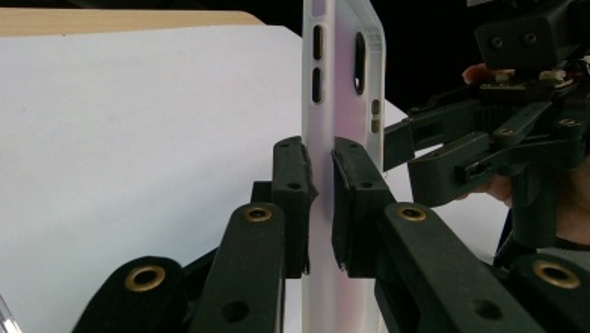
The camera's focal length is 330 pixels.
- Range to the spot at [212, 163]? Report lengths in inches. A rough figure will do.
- 12 inches
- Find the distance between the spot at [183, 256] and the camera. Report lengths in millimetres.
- 231 millimetres
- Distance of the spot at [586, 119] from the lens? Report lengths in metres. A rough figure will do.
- 0.16 metres
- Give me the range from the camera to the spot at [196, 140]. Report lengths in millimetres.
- 319 millimetres
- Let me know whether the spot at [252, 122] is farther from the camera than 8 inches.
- yes
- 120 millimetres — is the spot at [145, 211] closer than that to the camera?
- no
